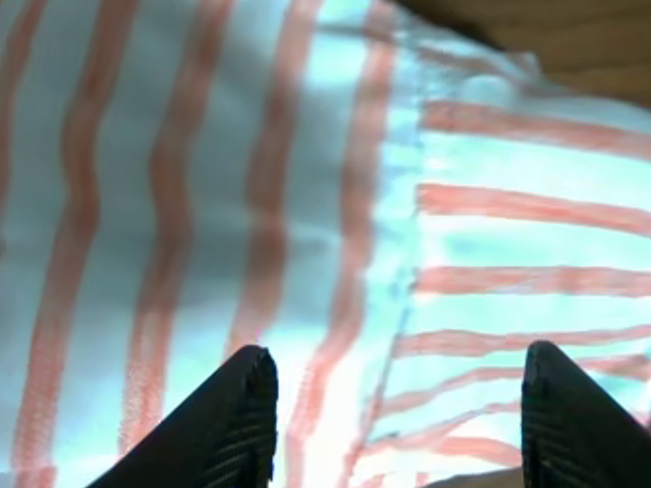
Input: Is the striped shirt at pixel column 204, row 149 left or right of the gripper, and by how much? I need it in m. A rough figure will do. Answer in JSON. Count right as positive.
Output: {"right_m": -0.06}
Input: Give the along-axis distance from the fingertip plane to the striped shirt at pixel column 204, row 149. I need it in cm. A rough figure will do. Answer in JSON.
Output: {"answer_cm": 11}
